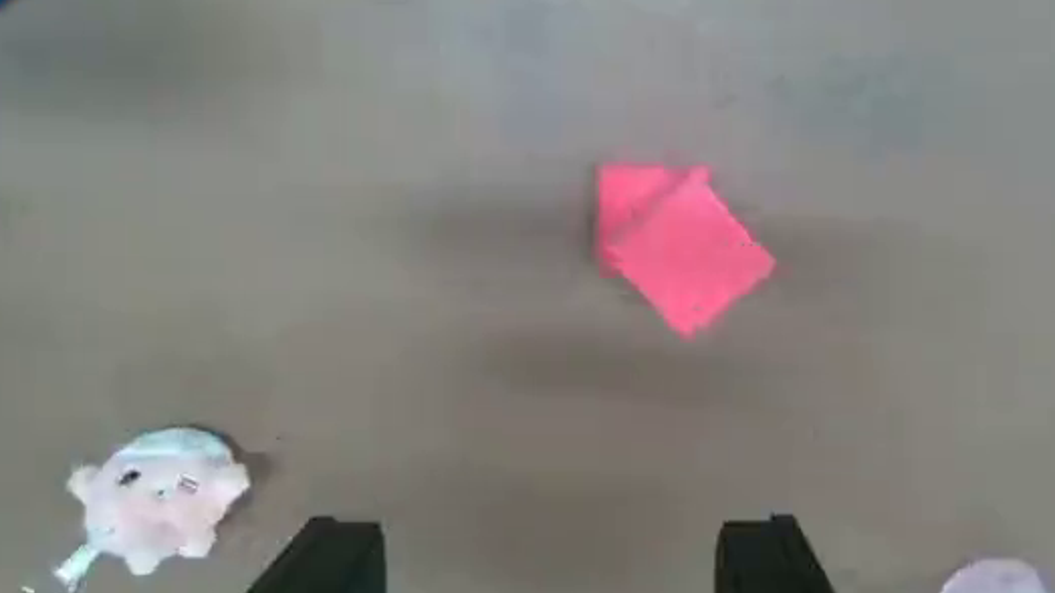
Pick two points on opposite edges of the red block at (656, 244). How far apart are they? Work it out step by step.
Physical size ≈ 5.9 cm
Endpoints: (622, 273), (716, 196)
Apparent size = √((716 − 622)² + (273 − 196)²) = 122 px
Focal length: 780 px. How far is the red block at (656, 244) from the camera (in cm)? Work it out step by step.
Depth = focal length × physical size / apparent size = 780 × 5.9 / 122 = 37.7 cm
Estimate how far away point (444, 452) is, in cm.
53.7
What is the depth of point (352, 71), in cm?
47.8
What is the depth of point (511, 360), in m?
0.522
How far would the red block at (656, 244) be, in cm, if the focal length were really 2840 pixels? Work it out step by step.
Depth = focal length × physical size / apparent size = 2840 × 5.9 / 122 = 137.3 cm
